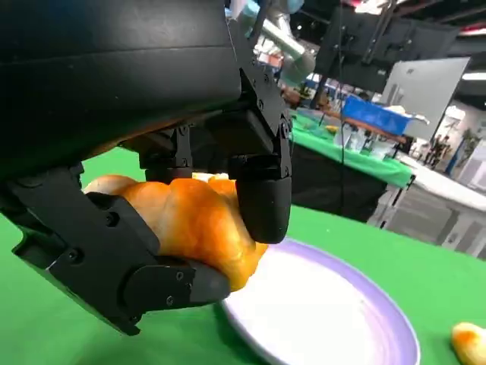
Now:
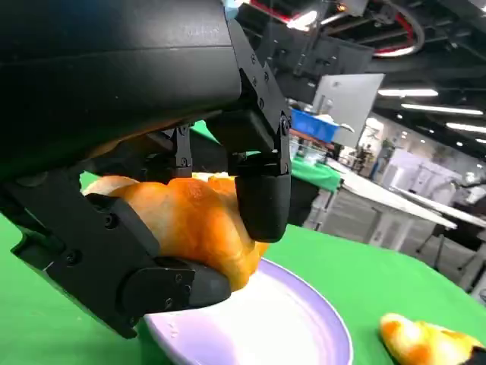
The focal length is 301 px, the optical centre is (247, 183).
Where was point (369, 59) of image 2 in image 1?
[452, 40]
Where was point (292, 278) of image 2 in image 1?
[356, 276]
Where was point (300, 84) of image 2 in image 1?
[369, 73]
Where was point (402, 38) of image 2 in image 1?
out of view
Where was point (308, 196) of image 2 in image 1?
[374, 192]
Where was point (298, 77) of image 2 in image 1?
[368, 65]
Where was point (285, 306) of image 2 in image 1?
[348, 302]
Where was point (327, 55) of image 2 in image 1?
[401, 39]
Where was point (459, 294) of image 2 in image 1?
out of view
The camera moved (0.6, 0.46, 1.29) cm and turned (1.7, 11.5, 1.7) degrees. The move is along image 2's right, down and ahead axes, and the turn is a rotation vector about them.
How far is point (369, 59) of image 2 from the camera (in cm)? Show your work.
In image 1: (452, 40)
Lens distortion: small
Corrected for the turn = (452, 40) rotated by (-1.7, -11.5, -1.7) degrees = (368, 60)
Shift in x = 368 − 369 = -1 px, too small to triangulate
Depth by eye ≈ 221.9 cm
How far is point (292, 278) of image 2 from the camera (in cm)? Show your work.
In image 1: (356, 276)
Lens distortion: small
Corrected for the turn = (356, 276) rotated by (-1.7, -11.5, -1.7) degrees = (295, 279)
Shift in x = 295 − 292 = 3 px, too small to triangulate
Depth by eye ≈ 35.0 cm
